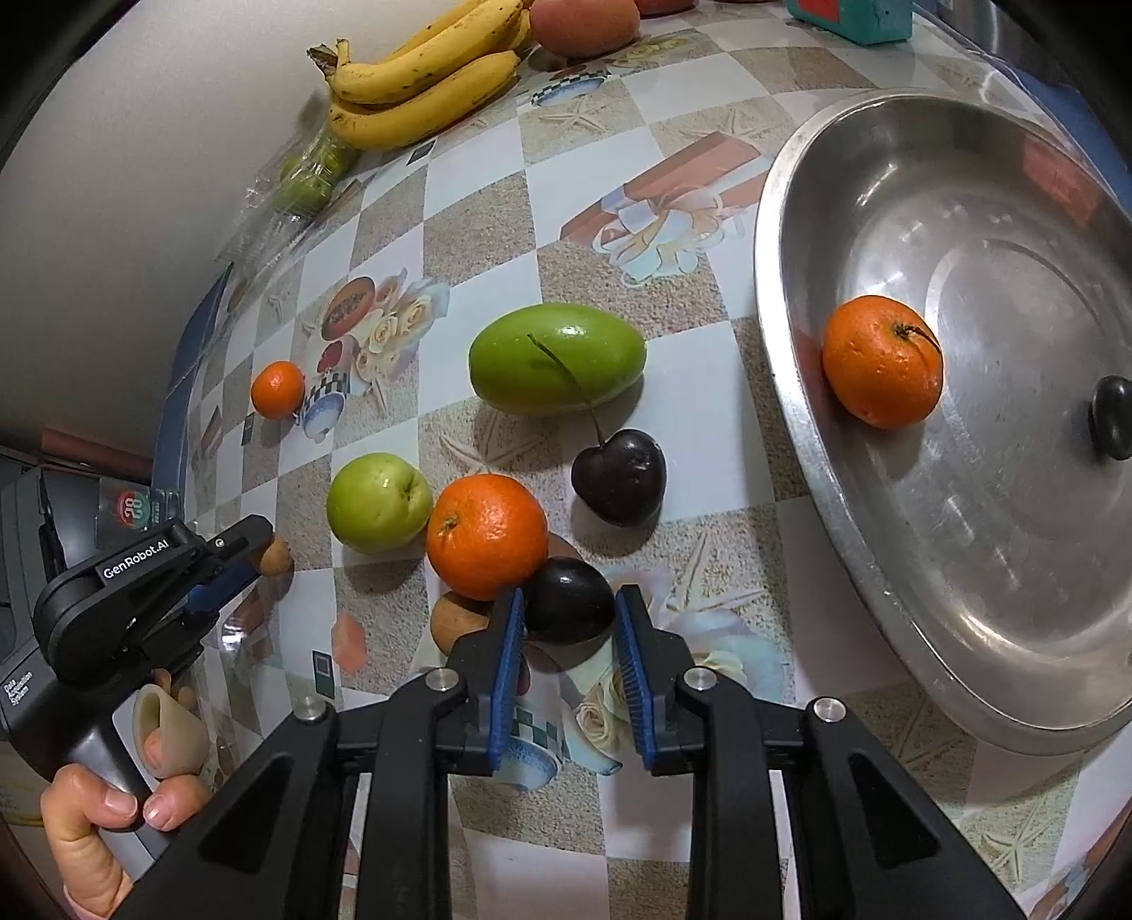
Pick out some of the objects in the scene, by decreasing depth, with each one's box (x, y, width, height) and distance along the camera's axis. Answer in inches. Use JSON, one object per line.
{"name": "clear plastic bag", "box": [218, 120, 142, 191], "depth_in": 10.0}
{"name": "brown egg", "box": [548, 533, 34, 27], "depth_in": 5.6}
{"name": "green apple", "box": [326, 453, 107, 101], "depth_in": 5.6}
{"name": "brown egg", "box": [429, 592, 62, 63], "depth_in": 5.2}
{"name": "green mango", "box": [468, 304, 178, 112], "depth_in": 4.6}

